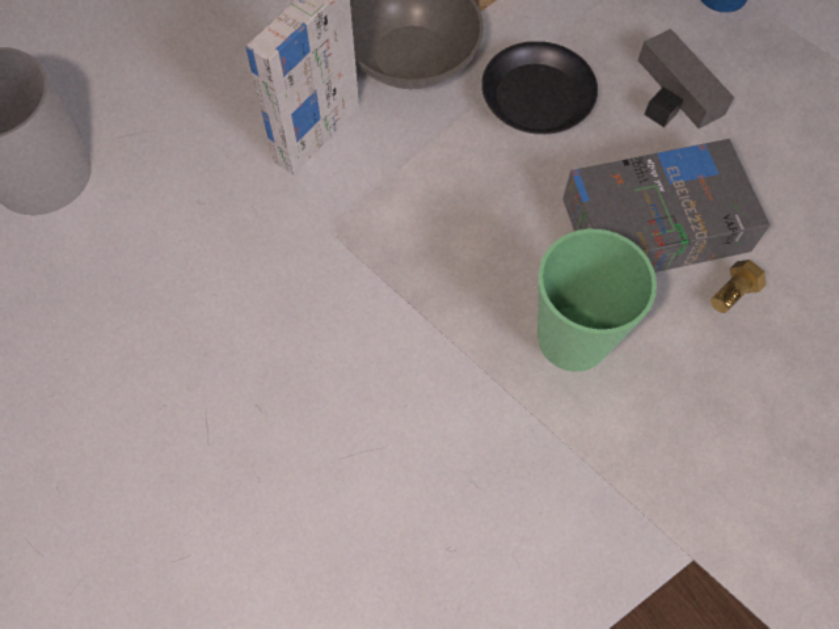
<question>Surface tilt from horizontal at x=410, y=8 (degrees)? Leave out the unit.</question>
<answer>46</answer>
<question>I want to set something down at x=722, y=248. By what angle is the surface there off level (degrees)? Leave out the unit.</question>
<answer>90</answer>
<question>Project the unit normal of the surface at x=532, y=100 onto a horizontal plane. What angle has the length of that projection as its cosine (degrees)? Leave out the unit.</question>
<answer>90</answer>
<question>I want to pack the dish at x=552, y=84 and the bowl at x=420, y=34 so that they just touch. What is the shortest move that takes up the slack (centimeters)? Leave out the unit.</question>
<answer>1.5</answer>
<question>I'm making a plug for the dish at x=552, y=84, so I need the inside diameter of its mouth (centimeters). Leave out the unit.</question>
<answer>9.6</answer>
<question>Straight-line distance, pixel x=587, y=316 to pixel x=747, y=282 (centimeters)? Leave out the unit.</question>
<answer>12.4</answer>
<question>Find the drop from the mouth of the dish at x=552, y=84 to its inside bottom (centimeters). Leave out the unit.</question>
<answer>1.3</answer>
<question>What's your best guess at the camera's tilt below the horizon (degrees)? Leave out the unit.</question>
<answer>65</answer>
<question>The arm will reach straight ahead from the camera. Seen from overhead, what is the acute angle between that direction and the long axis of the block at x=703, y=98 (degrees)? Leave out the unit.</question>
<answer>31</answer>
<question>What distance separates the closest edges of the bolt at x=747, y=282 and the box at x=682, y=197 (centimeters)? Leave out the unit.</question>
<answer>1.0</answer>
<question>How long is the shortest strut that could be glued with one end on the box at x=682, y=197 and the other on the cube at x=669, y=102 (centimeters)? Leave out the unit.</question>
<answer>4.8</answer>
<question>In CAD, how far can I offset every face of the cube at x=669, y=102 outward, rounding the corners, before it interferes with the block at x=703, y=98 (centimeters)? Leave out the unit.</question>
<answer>0.6</answer>
